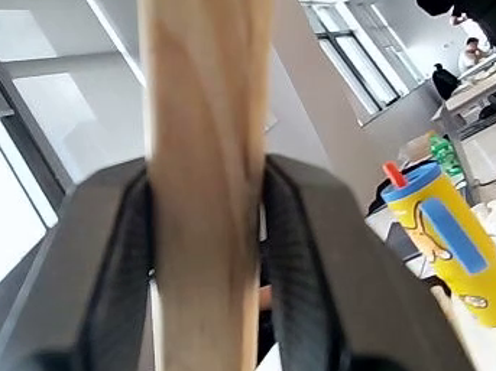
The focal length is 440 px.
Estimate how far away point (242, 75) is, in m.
0.081
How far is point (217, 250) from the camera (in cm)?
8.9
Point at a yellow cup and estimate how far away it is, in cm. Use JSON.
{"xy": [440, 221], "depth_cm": 55.6}
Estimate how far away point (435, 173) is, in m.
0.578
